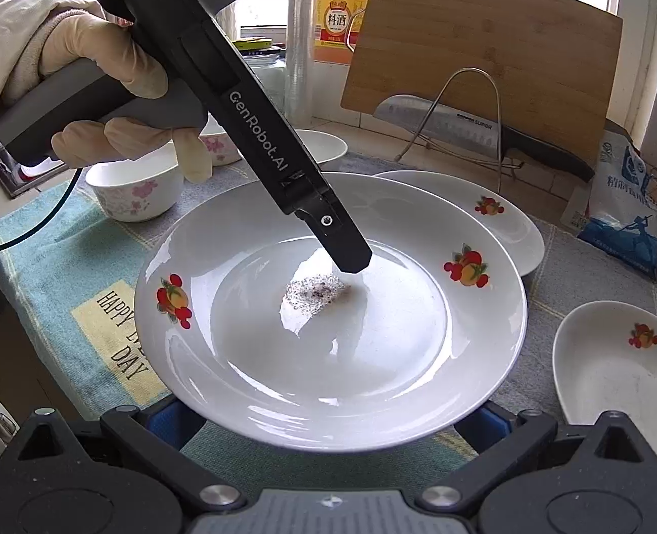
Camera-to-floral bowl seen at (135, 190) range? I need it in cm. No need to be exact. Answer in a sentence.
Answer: By my estimate, the floral bowl seen at (135, 190) is 31 cm from the camera.
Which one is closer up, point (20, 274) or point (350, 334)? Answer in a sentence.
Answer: Of point (350, 334) and point (20, 274), the one nearer the lens is point (350, 334).
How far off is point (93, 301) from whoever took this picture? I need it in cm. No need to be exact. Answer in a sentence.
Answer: By my estimate, point (93, 301) is 26 cm from the camera.
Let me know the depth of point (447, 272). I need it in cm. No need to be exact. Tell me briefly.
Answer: The camera sees point (447, 272) at a depth of 19 cm.
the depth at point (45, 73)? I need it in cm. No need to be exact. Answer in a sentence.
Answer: The estimated depth of point (45, 73) from the camera is 14 cm.
